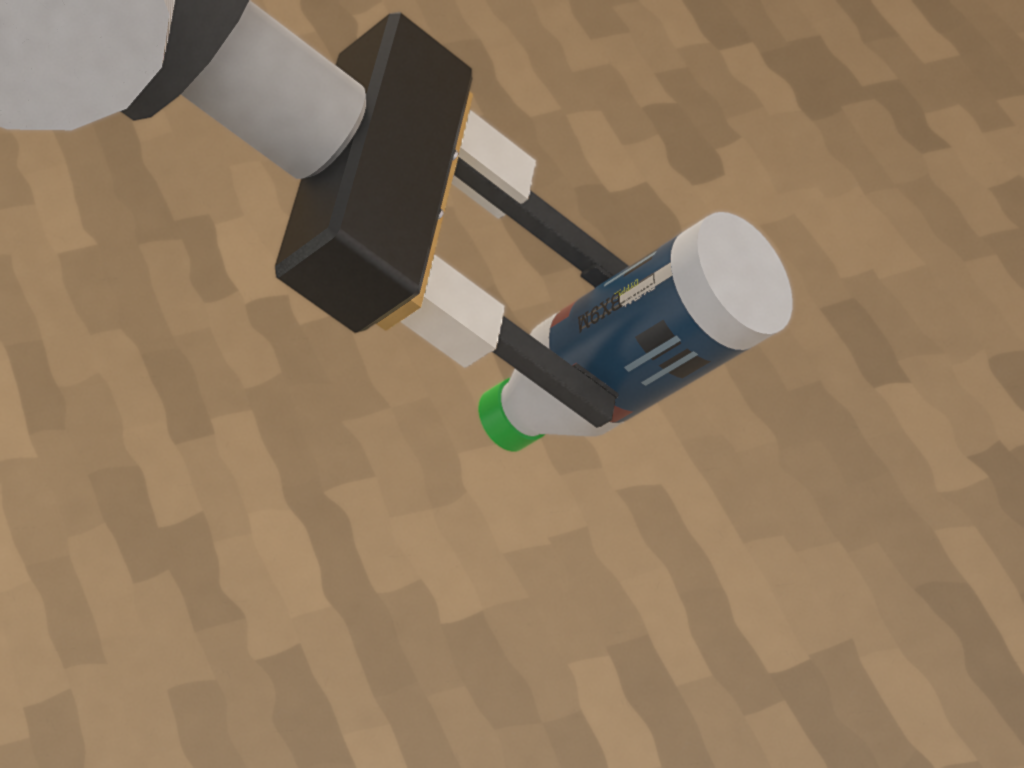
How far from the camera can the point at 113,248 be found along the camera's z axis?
113.38 inches

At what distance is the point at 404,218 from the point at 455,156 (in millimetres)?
55

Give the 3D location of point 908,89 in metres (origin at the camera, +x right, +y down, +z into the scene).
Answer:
(0.487, -0.361, 3.089)

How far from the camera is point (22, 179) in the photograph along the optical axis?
9.747 feet

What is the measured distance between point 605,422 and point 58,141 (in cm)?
210.4

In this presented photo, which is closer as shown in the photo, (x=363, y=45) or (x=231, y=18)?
(x=231, y=18)

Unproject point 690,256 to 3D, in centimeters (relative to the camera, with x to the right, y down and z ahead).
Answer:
(7.1, -5.0, 99.4)

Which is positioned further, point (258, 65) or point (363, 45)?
point (363, 45)

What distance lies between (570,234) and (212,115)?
0.17 metres

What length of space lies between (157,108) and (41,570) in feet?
5.41

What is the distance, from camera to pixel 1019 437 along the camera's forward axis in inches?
104.41

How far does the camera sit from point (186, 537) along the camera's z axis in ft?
8.38

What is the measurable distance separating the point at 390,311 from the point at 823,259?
6.374ft

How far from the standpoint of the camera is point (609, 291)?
102.8cm

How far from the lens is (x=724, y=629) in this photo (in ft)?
8.08

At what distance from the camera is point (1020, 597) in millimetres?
2490

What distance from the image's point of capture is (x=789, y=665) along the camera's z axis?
95.63 inches

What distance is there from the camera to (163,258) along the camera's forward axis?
2.87m

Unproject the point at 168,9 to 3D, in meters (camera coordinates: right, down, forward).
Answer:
(-0.121, -0.131, 0.884)

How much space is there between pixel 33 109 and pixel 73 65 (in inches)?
1.04

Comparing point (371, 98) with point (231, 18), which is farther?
point (371, 98)
